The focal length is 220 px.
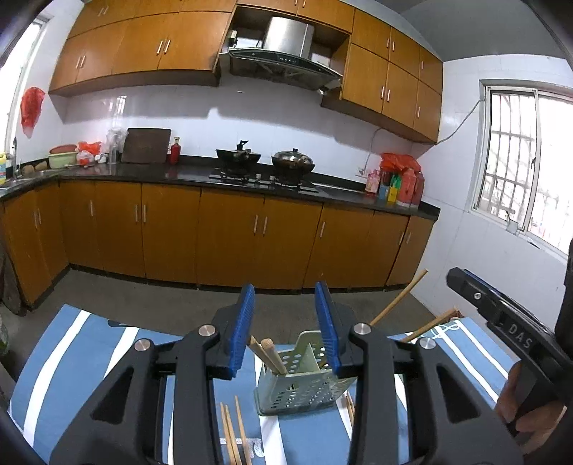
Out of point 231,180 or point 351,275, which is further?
point 351,275

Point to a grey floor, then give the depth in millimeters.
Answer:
(161, 293), 1295 millimeters

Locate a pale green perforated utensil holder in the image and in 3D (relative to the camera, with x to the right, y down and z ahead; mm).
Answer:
(304, 386), at (23, 188, 222)

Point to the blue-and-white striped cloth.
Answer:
(72, 343)

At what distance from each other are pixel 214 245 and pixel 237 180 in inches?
17.08

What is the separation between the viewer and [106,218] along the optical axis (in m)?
1.083

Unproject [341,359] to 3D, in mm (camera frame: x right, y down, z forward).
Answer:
(19, 45, 67)

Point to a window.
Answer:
(526, 161)

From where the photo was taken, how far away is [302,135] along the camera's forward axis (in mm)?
1752

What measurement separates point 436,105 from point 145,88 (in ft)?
8.720

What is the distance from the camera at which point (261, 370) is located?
0.830 feet

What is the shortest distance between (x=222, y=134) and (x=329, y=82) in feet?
3.072

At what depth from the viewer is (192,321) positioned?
115.4 cm

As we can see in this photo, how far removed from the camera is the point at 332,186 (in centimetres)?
193.9

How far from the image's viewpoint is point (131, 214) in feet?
3.694

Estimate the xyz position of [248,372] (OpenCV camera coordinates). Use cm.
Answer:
(-6.6, 24.5, 32.4)

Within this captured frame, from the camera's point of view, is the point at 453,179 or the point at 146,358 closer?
the point at 146,358

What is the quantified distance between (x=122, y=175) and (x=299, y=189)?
1165 mm

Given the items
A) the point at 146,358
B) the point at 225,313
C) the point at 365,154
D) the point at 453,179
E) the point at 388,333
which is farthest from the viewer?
the point at 365,154

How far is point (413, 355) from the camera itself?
2.60 inches

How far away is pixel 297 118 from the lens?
169.1cm
